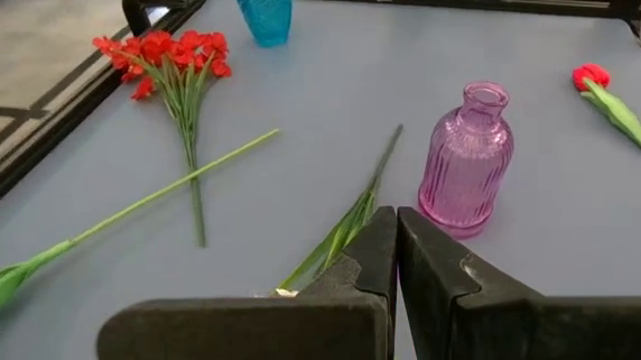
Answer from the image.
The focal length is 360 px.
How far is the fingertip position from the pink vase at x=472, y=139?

About 6.5 inches

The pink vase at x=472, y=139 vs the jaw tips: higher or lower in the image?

Higher

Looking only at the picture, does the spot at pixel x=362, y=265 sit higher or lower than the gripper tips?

Lower

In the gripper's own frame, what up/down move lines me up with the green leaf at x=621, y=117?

Down: 1.4 inches

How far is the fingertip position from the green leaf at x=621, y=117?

About 16.4 inches

